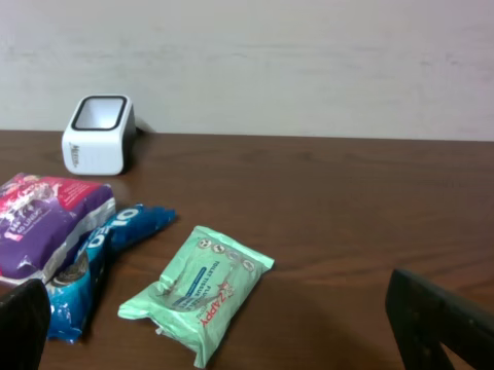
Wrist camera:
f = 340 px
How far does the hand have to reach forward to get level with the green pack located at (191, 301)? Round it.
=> 5 inches
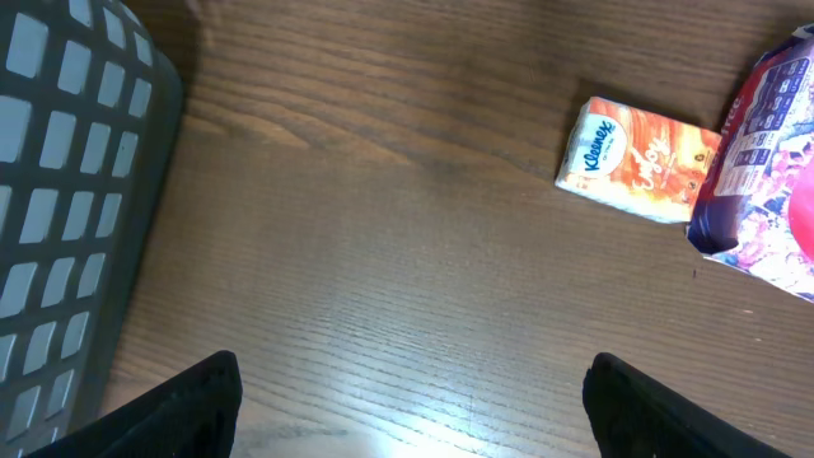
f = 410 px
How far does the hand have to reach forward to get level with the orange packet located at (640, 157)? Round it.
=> 6 inches
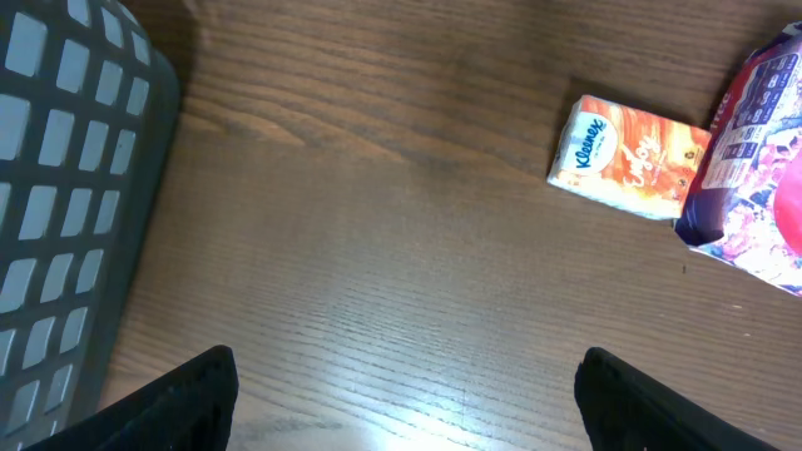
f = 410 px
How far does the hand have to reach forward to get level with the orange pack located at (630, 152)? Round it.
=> 6 inches
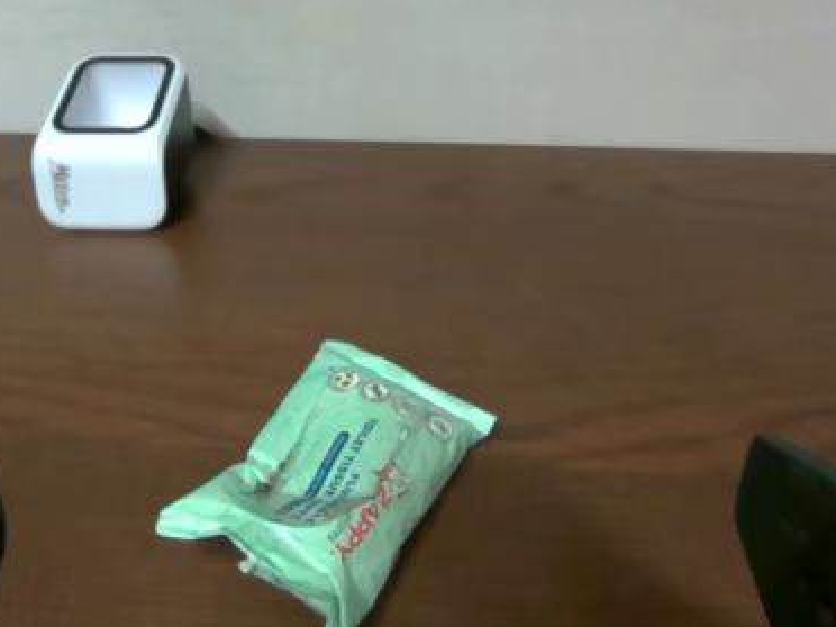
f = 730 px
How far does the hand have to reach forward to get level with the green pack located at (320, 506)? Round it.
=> 5 inches
